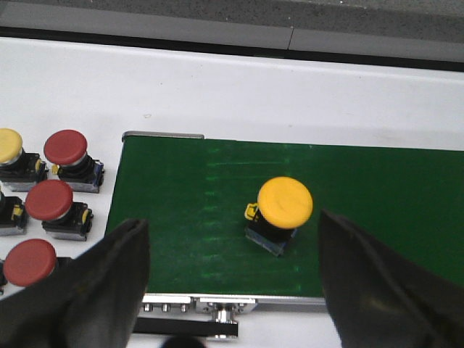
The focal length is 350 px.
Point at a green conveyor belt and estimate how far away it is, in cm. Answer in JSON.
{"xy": [192, 186], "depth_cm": 32.7}
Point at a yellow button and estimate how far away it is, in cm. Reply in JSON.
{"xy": [284, 199], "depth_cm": 26.5}
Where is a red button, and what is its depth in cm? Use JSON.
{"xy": [65, 148], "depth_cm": 32.7}
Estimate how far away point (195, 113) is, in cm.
45.1
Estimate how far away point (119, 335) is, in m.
0.091
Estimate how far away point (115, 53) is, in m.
0.491
